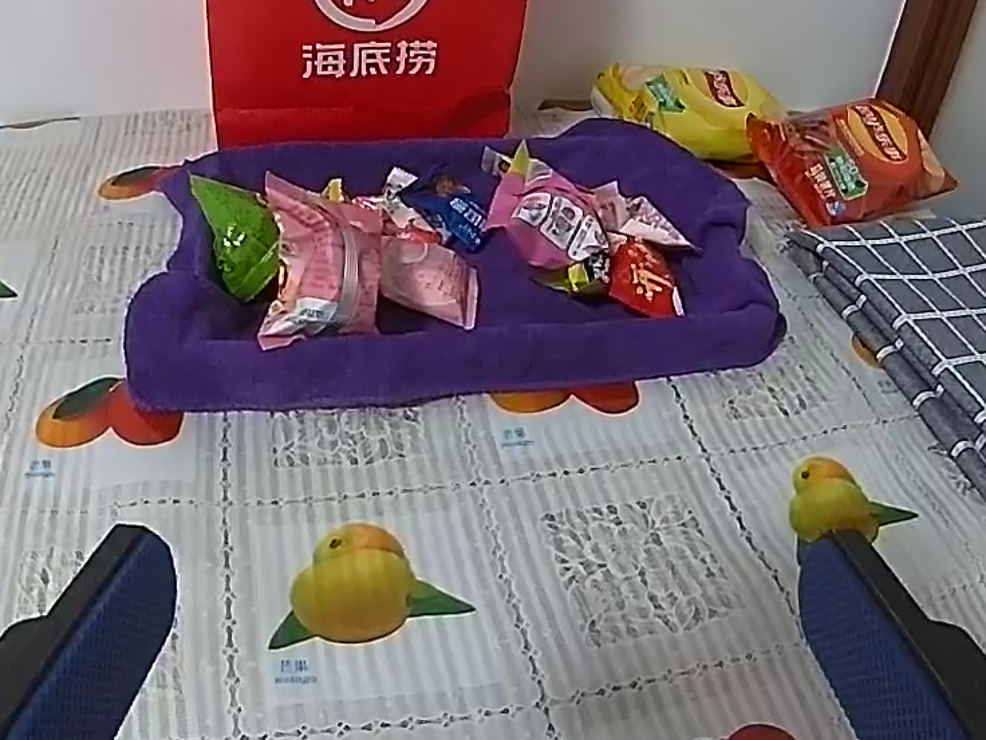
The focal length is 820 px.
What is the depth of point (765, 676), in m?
0.320
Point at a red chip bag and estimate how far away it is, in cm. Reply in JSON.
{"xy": [848, 169], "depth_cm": 61.5}
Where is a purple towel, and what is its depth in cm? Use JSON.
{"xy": [450, 349], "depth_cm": 41.9}
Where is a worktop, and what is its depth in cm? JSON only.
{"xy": [473, 583], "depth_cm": 34.9}
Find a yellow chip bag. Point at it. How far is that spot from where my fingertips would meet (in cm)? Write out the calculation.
Where the fingertips would meet: pixel (486, 523), depth: about 13.1 cm
Yellow chip bag: pixel (679, 107), depth: about 65.9 cm
Ahead = object depth - fingertip depth = 65.9 - 13.1 = 52.8 cm
Right of the fingertips: about 16.0 cm
Down from the fingertips: about -20.1 cm
Straight-line distance = sqrt(ahead^2 + right^2 + down^2) = sqrt(52.8^2 + 16.0^2 + (-20.1)^2) = 58.7 cm
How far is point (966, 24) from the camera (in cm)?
72.9
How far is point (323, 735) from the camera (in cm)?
28.2
